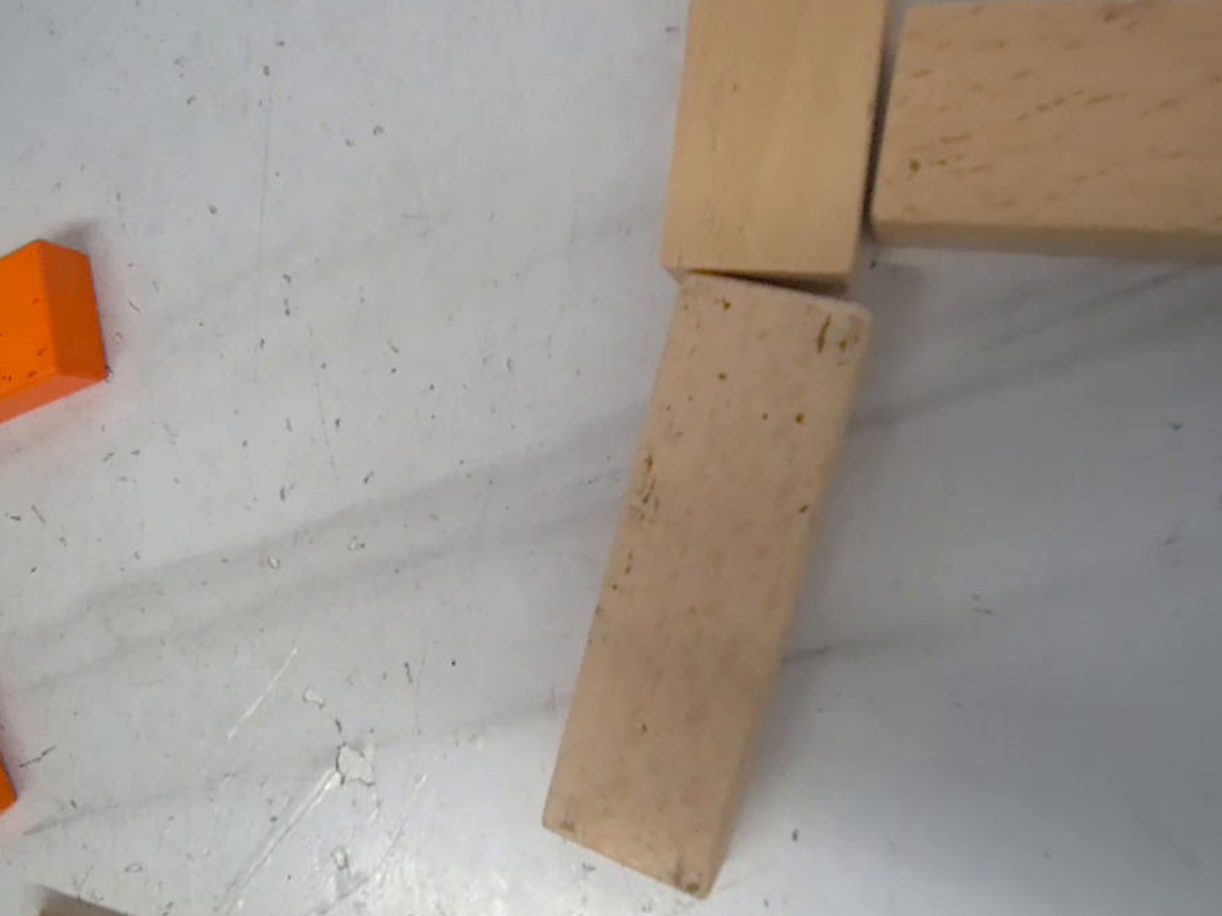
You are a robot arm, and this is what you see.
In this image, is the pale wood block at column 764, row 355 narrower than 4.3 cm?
Yes
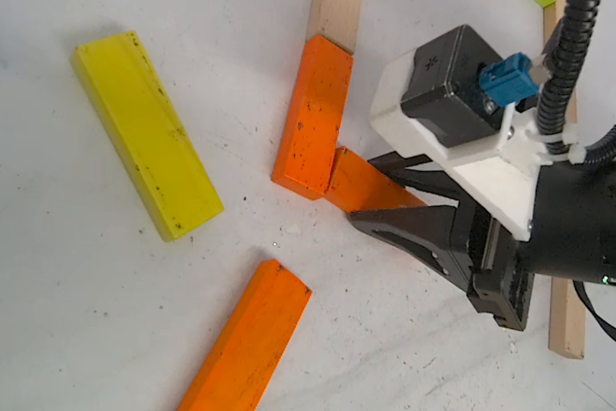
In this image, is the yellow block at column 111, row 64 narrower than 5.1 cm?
Yes
